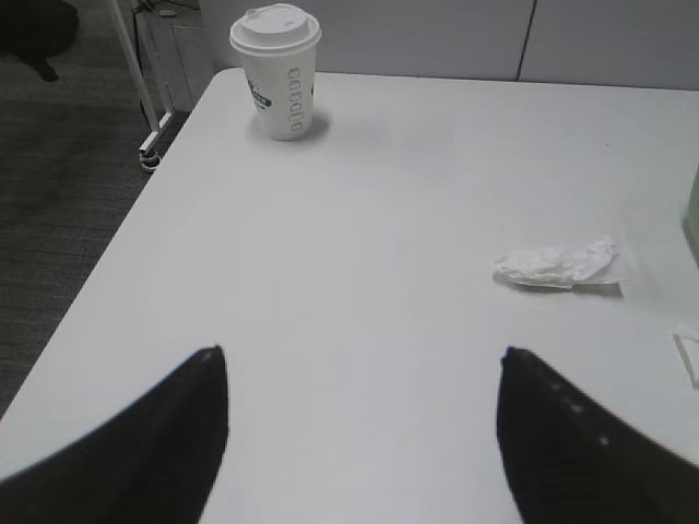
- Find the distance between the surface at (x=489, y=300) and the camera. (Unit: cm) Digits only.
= 44.1
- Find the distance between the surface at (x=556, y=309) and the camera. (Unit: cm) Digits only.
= 43.5
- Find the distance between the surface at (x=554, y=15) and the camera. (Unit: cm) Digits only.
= 63.2
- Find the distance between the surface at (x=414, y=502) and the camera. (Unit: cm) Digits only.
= 33.2
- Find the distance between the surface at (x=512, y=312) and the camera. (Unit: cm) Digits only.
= 43.2
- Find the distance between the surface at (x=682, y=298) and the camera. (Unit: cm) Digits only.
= 44.1
